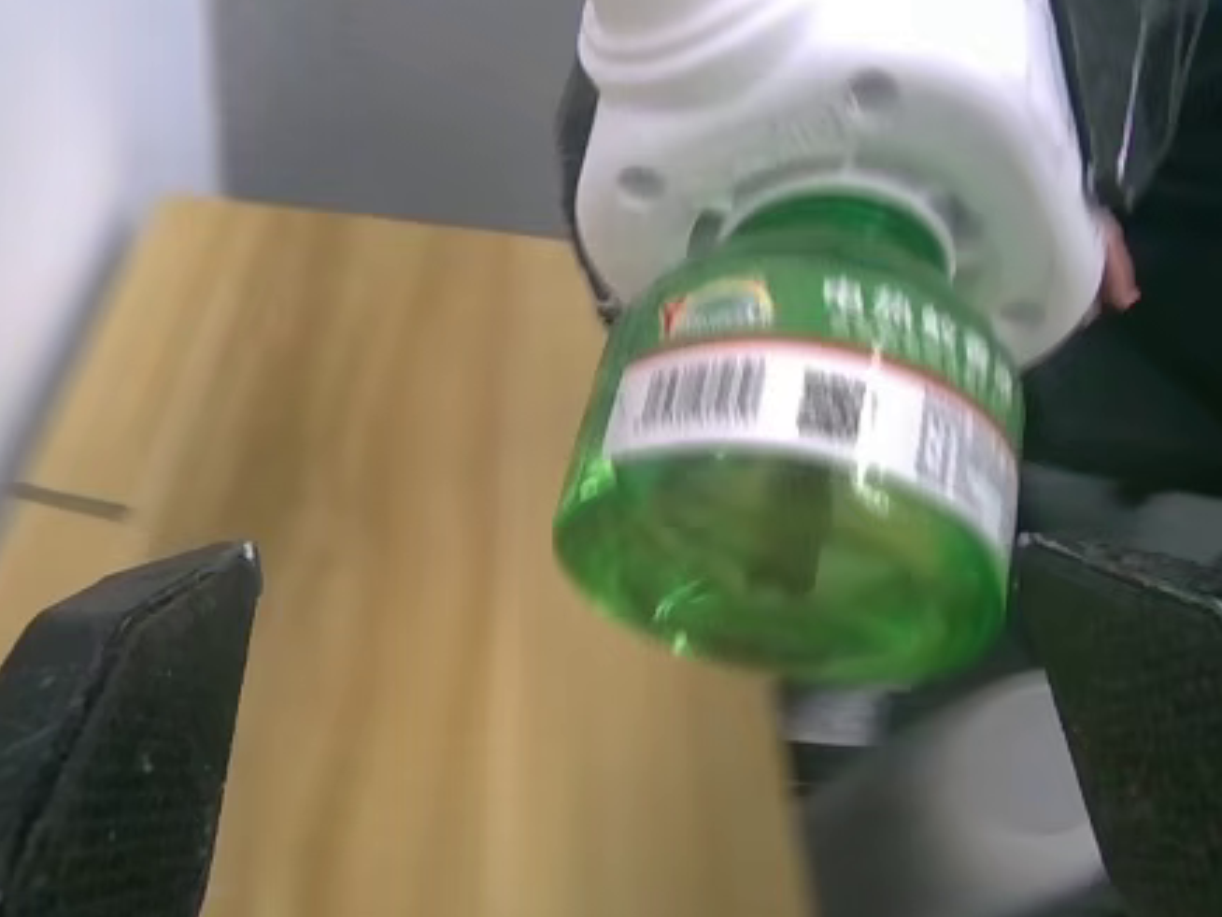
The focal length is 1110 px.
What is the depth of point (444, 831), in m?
0.35
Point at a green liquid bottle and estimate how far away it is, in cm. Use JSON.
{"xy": [786, 469], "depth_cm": 8.9}
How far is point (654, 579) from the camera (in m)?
0.10
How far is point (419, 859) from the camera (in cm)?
33.9
